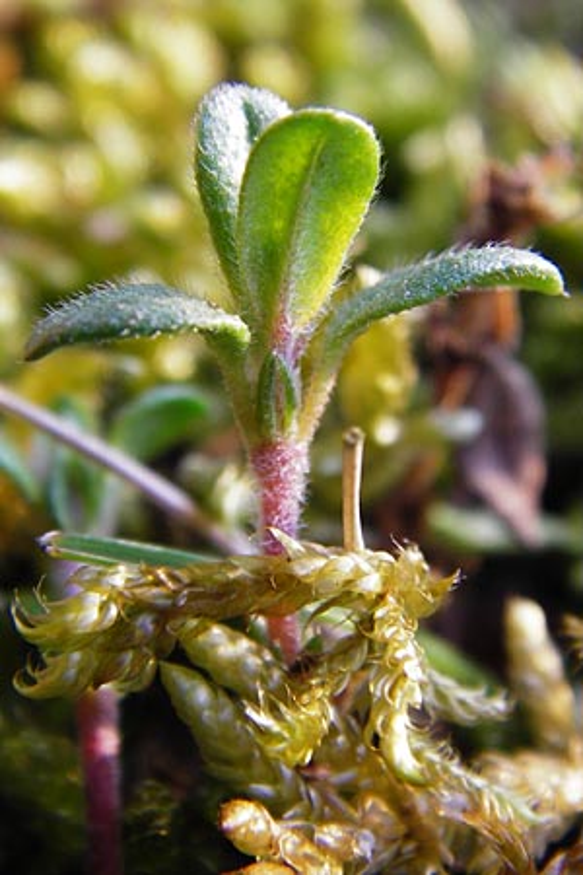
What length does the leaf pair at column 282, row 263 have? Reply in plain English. The object referred to as the leaf pair at column 282, row 263 is roughly 0.5 inches long.
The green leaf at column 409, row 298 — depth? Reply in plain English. The scene depth at the green leaf at column 409, row 298 is 1.7 inches.
